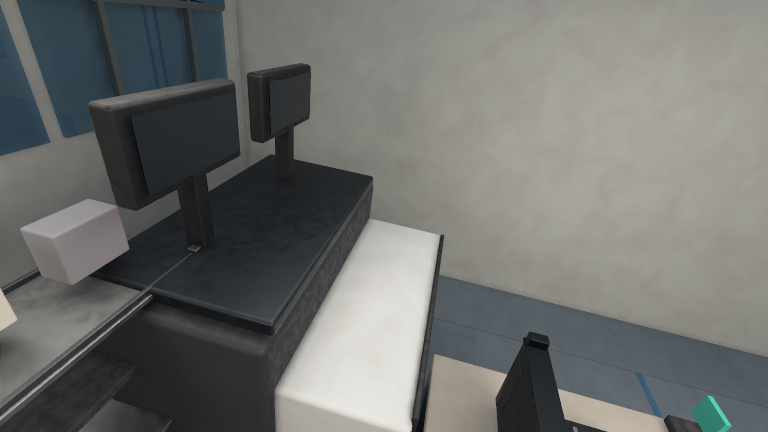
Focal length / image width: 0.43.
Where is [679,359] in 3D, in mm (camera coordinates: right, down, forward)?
(3313, 1609, 3823)

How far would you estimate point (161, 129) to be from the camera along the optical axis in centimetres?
119.0

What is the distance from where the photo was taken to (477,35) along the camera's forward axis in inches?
125.21

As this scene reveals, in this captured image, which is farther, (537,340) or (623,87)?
(623,87)

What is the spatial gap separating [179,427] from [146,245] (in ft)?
3.092

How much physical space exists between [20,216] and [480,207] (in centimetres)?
384.9

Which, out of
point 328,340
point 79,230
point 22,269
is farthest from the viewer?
point 22,269

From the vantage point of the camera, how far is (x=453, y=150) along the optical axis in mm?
3731

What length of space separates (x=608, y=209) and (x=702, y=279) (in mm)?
1372

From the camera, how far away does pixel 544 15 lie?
2998 mm

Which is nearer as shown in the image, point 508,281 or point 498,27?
point 498,27

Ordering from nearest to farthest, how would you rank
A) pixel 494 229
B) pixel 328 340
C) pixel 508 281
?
1. pixel 328 340
2. pixel 494 229
3. pixel 508 281

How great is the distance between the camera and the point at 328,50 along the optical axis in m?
3.537

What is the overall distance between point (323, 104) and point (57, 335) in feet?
10.360

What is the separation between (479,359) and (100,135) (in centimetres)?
347.1

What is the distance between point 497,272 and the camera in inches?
170.48

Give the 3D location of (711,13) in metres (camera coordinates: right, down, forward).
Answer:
(2.641, -1.633, 2.750)

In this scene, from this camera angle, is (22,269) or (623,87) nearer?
(22,269)

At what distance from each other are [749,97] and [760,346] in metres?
3.037

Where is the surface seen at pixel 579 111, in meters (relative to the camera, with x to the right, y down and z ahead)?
(1.883, -1.007, 3.285)

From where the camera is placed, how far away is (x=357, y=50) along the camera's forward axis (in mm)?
3474

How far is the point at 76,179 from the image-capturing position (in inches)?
93.46

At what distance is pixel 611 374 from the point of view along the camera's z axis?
3516 millimetres
